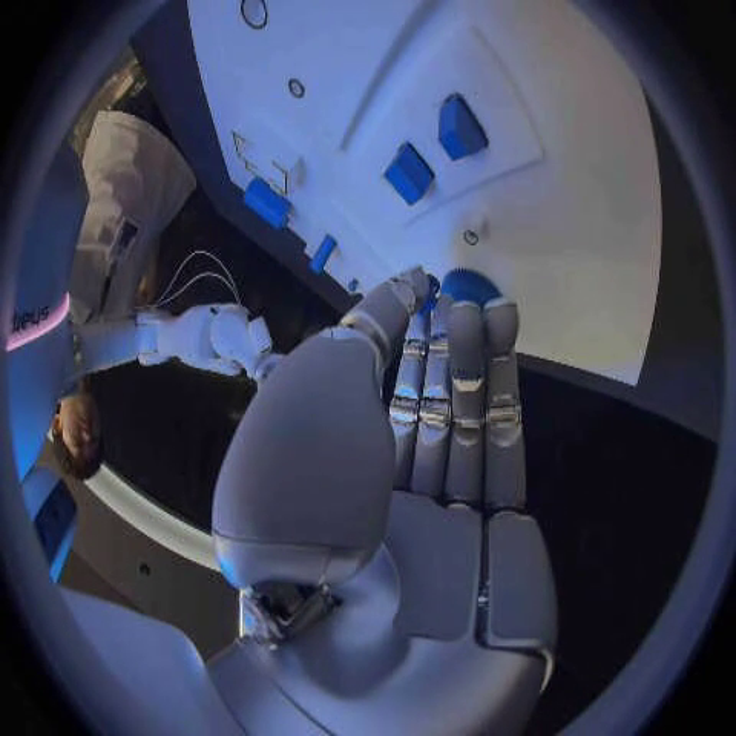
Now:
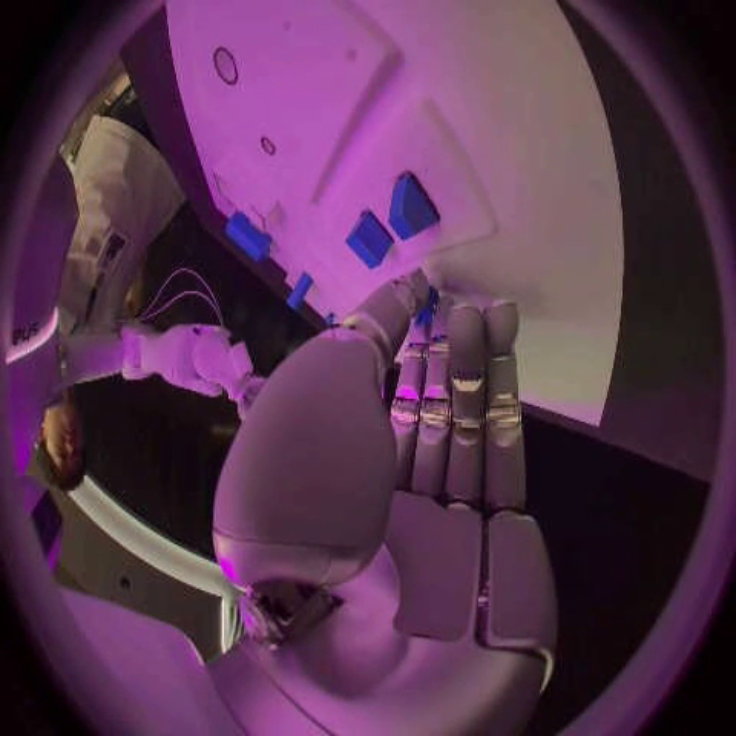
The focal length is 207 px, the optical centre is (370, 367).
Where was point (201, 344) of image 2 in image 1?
[219, 323]
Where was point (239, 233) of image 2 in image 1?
[258, 201]
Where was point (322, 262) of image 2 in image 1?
[348, 219]
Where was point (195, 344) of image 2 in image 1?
[212, 324]
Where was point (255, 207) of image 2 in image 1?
[278, 163]
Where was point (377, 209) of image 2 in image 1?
[419, 139]
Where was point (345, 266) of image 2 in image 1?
[374, 218]
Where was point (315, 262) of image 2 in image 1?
[339, 221]
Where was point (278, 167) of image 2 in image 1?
[306, 112]
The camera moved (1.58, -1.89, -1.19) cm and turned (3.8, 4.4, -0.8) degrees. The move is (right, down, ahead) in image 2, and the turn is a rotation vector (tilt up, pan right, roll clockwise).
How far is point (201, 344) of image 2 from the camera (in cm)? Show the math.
Match in image 1: (219, 323)
Lens distortion: too large to triangulate
Depth: about 31.7 cm
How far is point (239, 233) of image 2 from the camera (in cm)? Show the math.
Match in image 1: (258, 201)
Lens distortion: too large to triangulate
Depth: about 22.0 cm
